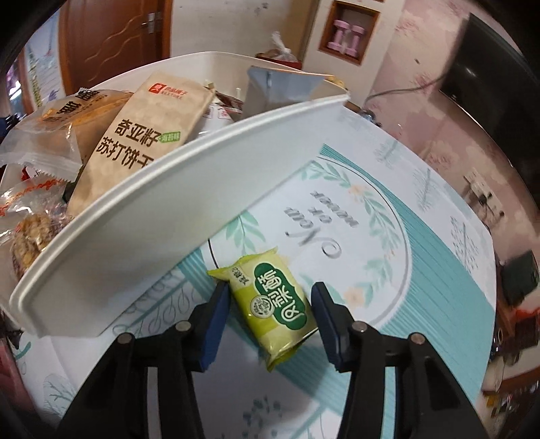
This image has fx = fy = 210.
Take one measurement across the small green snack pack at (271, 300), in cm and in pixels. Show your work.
Physical size ≈ 3.7 cm
Edge pixels: (244, 317), (298, 284)
Apparent size = √((298 − 244)² + (317 − 284)²) = 63 px
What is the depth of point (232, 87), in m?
0.247
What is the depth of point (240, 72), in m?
0.222
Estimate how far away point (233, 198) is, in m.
0.134
